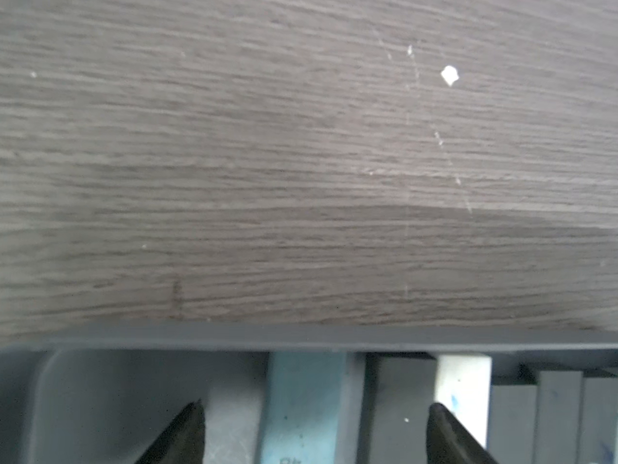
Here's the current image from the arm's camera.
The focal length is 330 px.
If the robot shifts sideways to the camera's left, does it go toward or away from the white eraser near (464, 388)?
away from
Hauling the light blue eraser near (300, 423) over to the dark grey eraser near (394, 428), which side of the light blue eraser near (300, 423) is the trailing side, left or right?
left
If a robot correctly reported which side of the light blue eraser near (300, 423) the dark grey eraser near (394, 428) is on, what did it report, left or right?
right
